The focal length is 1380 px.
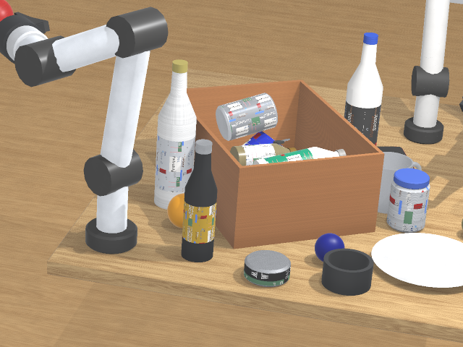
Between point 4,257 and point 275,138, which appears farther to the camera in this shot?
point 4,257

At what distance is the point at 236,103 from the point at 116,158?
384 millimetres

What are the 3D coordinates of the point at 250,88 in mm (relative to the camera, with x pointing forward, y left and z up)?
(2955, -41, 182)

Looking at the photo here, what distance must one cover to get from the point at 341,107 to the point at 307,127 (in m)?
0.37

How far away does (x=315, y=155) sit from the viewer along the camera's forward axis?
267.1cm

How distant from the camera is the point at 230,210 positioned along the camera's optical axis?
2.63m

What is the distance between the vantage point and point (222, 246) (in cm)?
264.1

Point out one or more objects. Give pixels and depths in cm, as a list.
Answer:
- bottle (175,139): 270.2 cm

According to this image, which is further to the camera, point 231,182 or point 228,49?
point 228,49

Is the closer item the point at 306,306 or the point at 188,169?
the point at 306,306

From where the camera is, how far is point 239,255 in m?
2.61

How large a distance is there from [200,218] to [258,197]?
0.13 m

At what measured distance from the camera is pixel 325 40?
6513 mm

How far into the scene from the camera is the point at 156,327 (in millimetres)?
4078

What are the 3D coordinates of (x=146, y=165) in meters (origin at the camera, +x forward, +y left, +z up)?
(2.950, 0.181, 0.016)

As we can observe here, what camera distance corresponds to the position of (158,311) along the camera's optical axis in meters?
4.17

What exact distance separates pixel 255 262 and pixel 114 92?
1.309ft

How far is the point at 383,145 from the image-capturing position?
3133 mm
